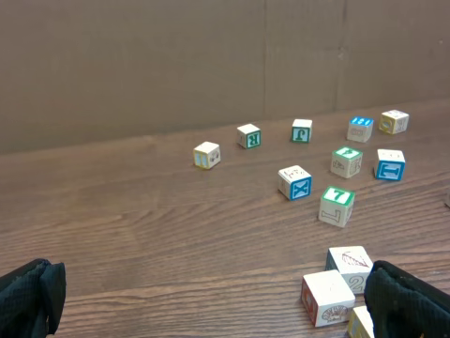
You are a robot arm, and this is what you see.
If I'm looking through this camera, how far away is the yellow-faced cube at 207,155? I need it in metres.
Answer: 0.463 meters
Is the breadth of the yellow-faced cube at 207,155 smaller than 0.017 meters?
Answer: no
